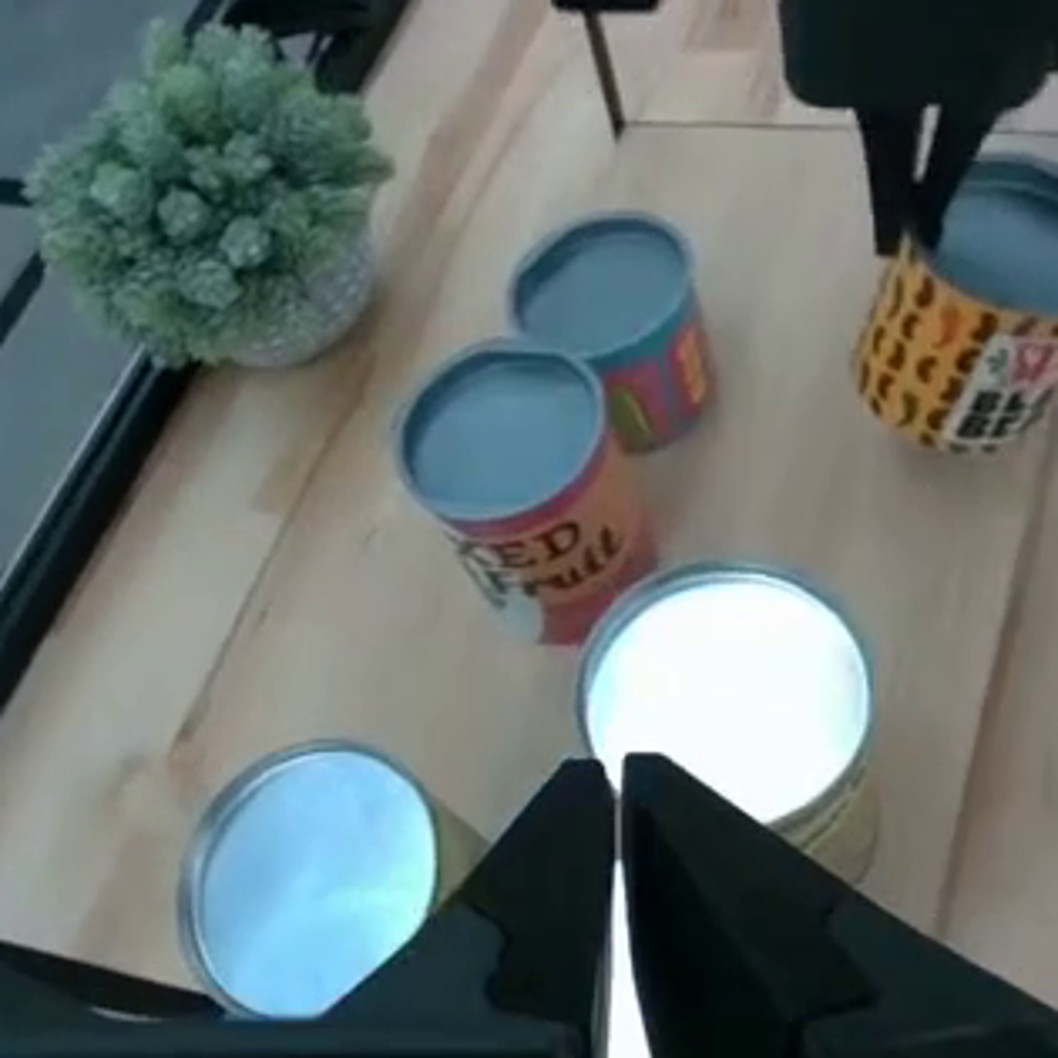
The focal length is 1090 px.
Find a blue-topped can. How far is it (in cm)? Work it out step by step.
Position in the image: (606, 297)
Endpoints: (555, 233), (709, 402)
Span in the image = √((709 − 555)² + (402 − 233)²) = 229 px
Actual span ≈ 8.2 cm
Distance from the camera = focal length × actual span / span in the image = 1090 × 8.2 / 229 = 39.0 cm
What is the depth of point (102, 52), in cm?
251.3
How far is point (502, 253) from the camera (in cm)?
53.7
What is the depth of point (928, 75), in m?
0.246
